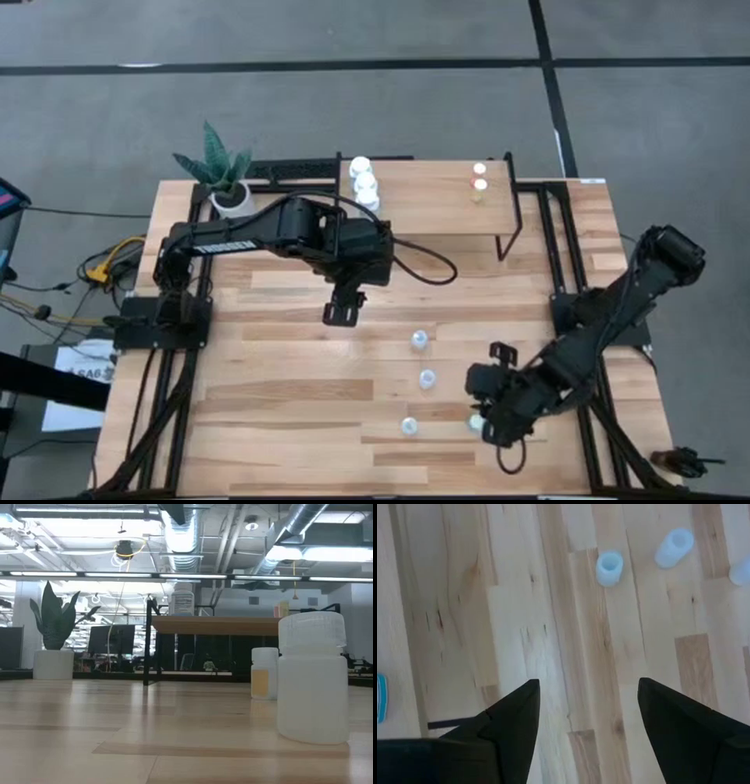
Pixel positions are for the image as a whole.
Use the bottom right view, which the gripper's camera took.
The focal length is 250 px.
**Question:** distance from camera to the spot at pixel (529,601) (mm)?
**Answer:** The z-distance from the camera to the spot at pixel (529,601) is 380 millimetres.

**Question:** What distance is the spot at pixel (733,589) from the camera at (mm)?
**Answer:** In camera coordinates, the spot at pixel (733,589) has a depth of 349 millimetres.

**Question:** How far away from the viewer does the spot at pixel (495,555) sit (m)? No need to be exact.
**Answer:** The spot at pixel (495,555) has a depth from the camera of 0.39 metres.

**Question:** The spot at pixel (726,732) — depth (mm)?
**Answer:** The camera sees the spot at pixel (726,732) at a depth of 60 millimetres.

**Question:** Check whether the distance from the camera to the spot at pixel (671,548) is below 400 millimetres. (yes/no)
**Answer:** Yes

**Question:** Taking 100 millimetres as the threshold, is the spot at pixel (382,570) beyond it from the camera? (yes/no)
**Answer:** Yes

